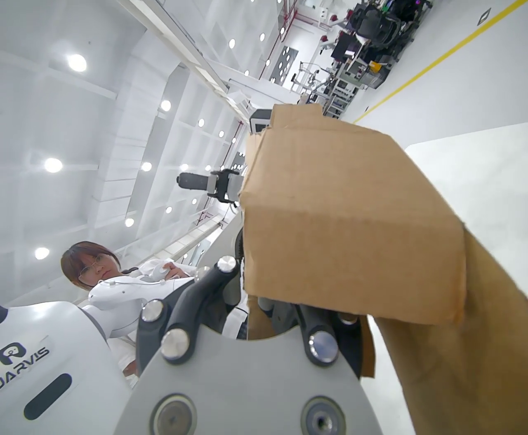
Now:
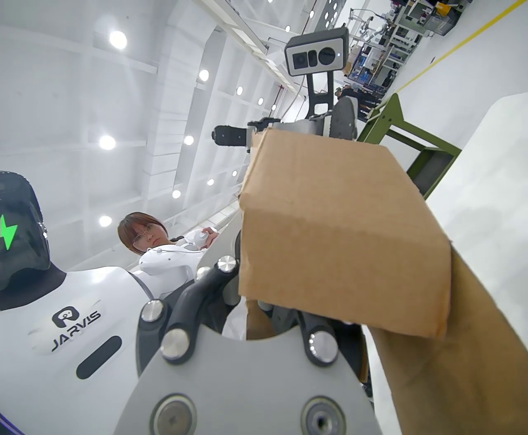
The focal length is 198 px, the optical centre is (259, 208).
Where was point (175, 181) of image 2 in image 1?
[128, 209]
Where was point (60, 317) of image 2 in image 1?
[5, 354]
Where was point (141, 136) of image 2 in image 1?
[93, 161]
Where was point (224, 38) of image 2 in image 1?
[187, 75]
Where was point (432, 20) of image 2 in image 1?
[366, 76]
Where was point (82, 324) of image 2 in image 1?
[30, 361]
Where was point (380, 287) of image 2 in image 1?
moved
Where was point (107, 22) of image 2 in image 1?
[67, 45]
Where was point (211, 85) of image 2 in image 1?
[173, 115]
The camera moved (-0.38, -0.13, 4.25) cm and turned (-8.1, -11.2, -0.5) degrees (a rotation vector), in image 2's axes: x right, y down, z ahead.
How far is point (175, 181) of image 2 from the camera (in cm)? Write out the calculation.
Same point in image 1: (128, 209)
Lens distortion: small
Corrected for the turn = (128, 209) rotated by (8.1, 11.2, 0.5) degrees = (177, 181)
Disparity in x = 177 - 175 = 2 px, too small to triangulate
Depth by eye ~ 477.5 cm
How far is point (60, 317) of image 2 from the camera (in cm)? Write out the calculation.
Same point in image 1: (5, 354)
Lens distortion: too large to triangulate
Depth by eye ~ 26.6 cm
